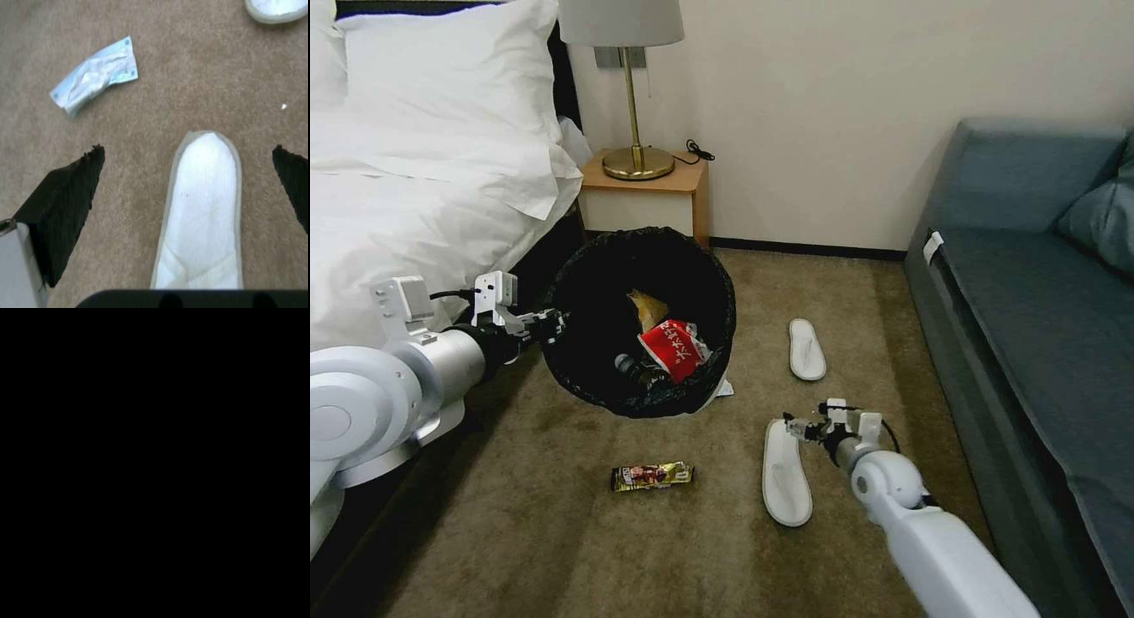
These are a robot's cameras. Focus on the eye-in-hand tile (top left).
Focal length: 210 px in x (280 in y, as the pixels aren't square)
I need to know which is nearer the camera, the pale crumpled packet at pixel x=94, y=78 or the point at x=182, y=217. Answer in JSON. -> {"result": "point at x=182, y=217"}
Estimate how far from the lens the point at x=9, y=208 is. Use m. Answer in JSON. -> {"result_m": 0.371}
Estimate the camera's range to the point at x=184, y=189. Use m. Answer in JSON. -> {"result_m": 0.240}
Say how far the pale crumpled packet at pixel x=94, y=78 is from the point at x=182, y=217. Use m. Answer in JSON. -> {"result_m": 0.277}
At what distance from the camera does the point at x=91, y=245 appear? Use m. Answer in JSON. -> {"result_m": 0.293}
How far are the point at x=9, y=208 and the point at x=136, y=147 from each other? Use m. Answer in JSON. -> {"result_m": 0.233}
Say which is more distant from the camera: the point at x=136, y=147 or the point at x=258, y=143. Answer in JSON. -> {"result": "point at x=136, y=147"}
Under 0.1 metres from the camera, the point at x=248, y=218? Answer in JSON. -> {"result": false}
